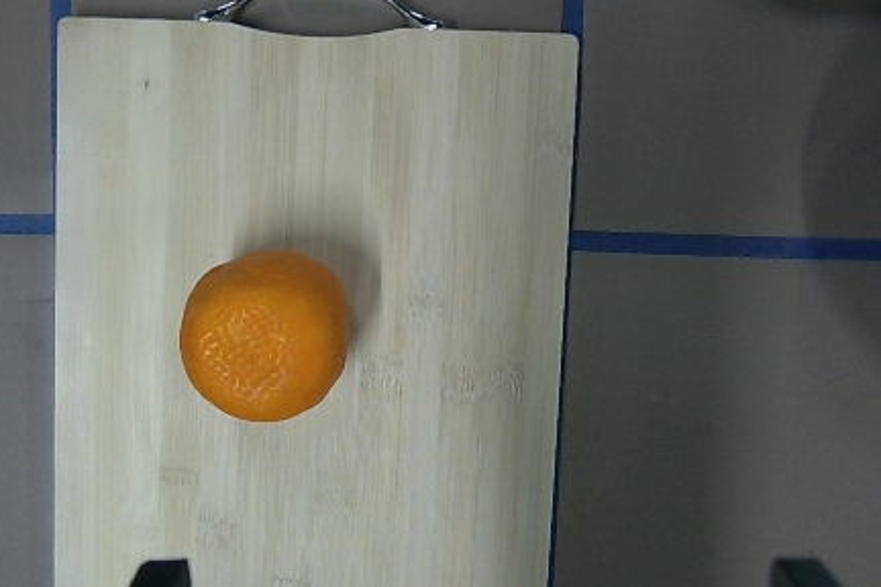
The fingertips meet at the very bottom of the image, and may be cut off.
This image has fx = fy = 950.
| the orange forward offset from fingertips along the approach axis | 0.220 metres |
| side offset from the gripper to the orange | left by 0.068 metres |
